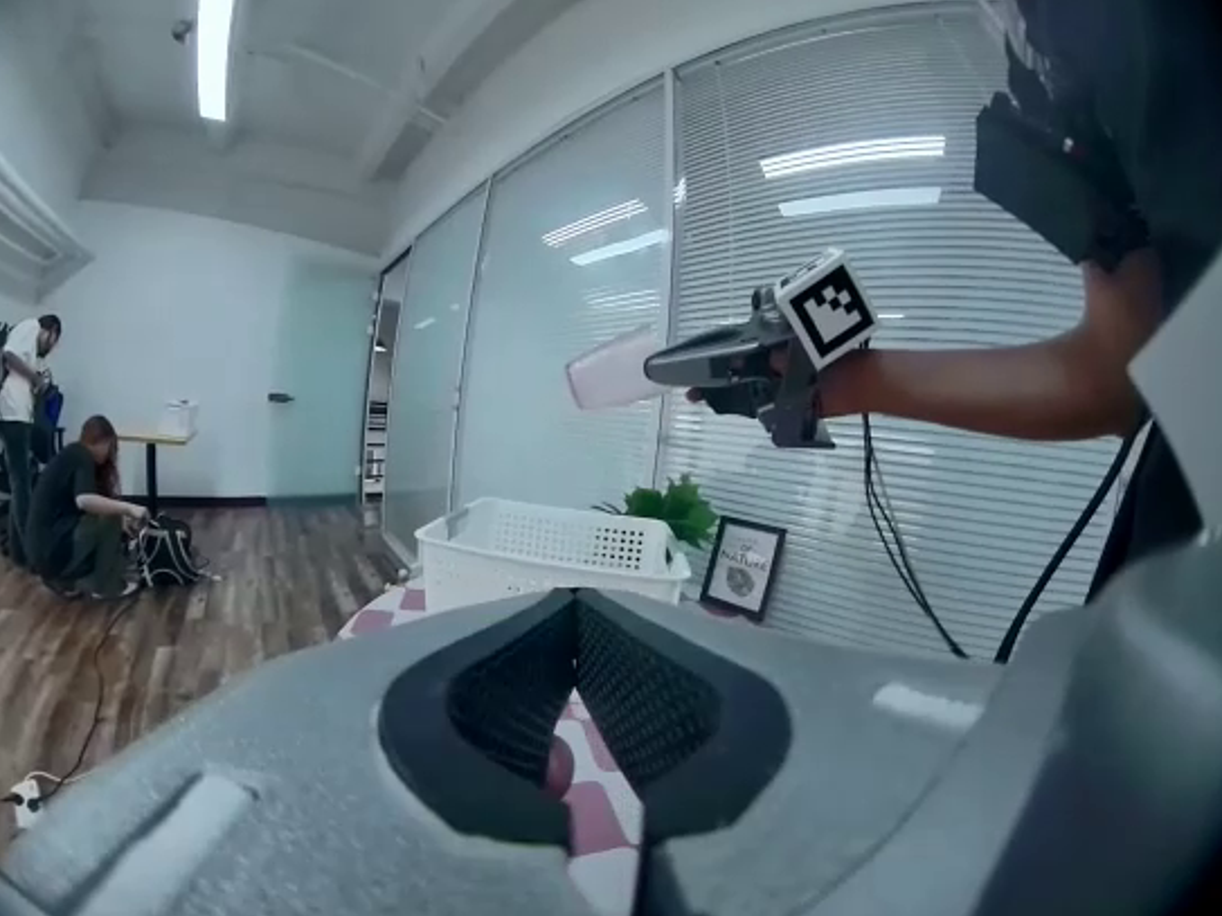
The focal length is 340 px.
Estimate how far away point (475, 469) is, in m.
1.53
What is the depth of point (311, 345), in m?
2.61
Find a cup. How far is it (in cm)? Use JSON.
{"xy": [608, 379], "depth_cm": 34.2}
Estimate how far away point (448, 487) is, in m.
1.69
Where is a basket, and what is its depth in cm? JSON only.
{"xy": [543, 550], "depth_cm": 62.1}
